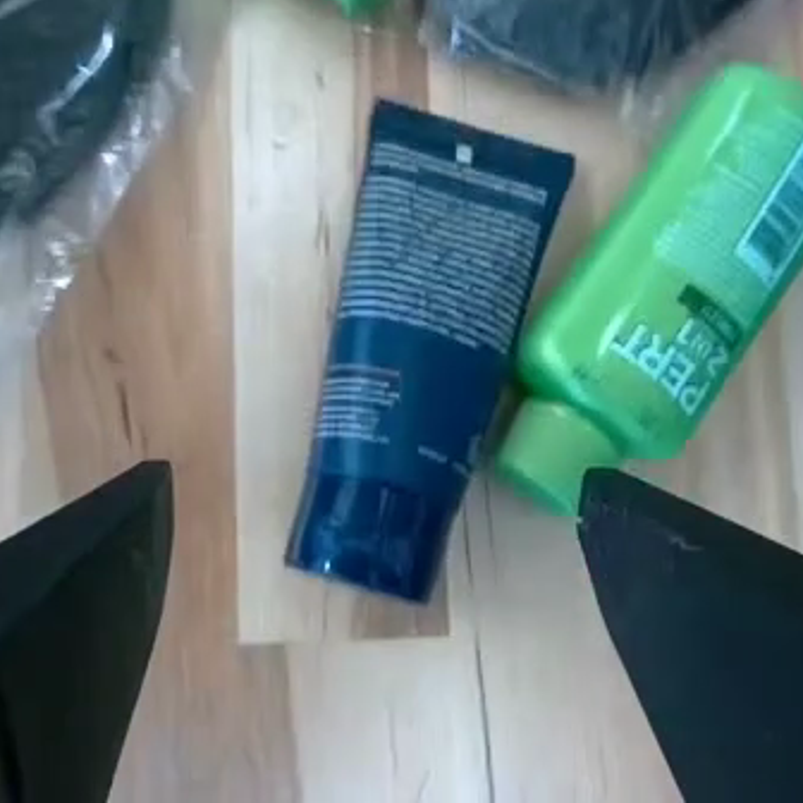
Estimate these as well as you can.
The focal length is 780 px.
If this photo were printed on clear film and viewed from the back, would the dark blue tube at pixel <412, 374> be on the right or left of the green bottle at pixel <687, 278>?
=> Right.
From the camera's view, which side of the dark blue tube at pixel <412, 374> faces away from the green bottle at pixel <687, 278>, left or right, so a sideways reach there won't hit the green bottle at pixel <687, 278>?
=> Left.
